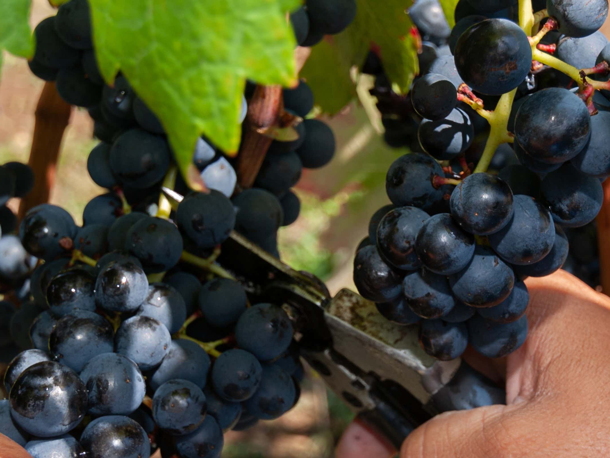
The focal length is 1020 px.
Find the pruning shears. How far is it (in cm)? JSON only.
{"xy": [361, 348], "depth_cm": 25.8}
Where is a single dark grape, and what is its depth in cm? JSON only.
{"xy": [551, 125], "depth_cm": 19.0}
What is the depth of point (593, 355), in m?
0.256
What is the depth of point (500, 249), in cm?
21.1
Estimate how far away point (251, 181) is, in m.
0.271
